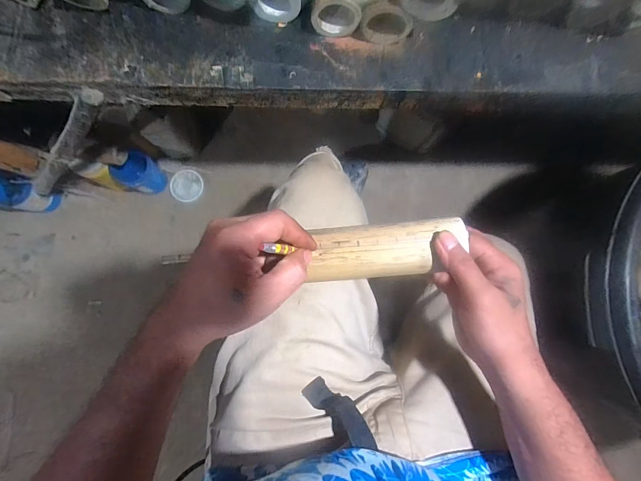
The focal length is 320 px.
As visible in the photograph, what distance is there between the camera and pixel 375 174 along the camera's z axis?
87.9cm

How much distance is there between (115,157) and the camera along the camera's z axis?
2.393 feet

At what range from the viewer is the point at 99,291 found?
0.875 metres

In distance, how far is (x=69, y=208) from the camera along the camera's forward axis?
0.877 meters

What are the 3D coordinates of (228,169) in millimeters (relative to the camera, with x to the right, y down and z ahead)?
(-251, -197, 895)

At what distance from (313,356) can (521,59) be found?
42.4cm

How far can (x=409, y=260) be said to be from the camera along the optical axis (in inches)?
11.50

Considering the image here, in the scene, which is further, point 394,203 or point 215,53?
point 394,203

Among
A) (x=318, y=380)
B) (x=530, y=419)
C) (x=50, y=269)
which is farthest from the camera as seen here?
(x=50, y=269)

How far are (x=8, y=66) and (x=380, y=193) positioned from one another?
727 millimetres

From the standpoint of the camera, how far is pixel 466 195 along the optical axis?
2.953ft

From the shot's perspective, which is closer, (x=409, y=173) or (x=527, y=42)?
(x=527, y=42)

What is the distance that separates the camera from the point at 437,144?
86.7cm

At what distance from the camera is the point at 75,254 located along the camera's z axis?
2.792 ft

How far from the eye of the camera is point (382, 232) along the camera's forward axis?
29.8 cm

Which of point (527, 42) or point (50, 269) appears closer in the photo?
point (527, 42)

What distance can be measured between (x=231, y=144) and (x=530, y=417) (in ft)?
2.784

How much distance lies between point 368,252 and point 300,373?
0.144 metres

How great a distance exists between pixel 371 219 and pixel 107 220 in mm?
714

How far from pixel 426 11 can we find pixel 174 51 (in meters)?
0.297

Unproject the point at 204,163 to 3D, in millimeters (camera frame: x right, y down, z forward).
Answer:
(-314, -210, 882)

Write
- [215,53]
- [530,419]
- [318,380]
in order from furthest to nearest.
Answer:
[215,53]
[318,380]
[530,419]

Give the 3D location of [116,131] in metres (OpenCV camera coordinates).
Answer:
(-0.429, -0.230, 0.685)
